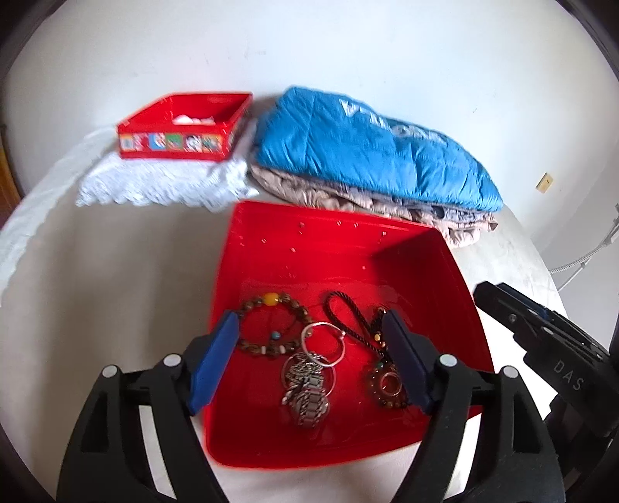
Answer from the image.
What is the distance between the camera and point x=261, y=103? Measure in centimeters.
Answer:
48.0 centimeters
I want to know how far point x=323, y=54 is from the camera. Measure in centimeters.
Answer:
39.1 centimeters
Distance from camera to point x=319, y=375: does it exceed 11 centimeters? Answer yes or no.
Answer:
yes
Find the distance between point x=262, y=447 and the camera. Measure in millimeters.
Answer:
145 millimeters
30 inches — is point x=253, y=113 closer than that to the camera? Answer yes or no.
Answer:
yes
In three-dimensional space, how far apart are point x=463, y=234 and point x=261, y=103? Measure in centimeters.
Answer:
52.4 centimeters
